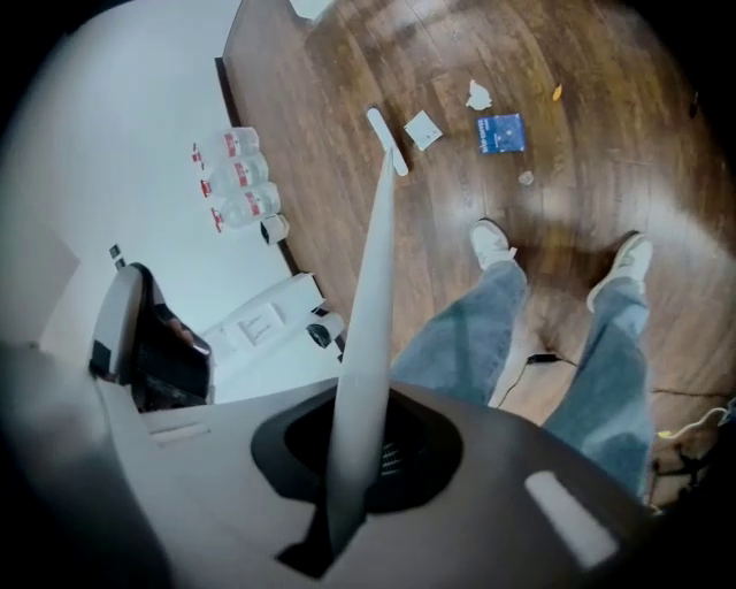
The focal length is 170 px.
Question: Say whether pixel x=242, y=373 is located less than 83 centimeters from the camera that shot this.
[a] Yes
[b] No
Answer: [b]

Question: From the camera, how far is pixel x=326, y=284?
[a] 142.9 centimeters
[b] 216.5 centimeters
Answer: [a]

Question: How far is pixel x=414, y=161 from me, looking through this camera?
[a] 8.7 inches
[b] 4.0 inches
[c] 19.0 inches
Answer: [c]

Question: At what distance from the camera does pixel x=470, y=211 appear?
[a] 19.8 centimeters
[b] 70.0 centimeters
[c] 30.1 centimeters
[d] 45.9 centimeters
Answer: [d]

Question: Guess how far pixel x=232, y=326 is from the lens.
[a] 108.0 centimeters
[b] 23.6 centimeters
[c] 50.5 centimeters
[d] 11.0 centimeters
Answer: [a]

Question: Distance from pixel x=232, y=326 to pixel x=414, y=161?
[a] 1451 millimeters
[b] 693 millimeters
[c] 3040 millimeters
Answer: [a]

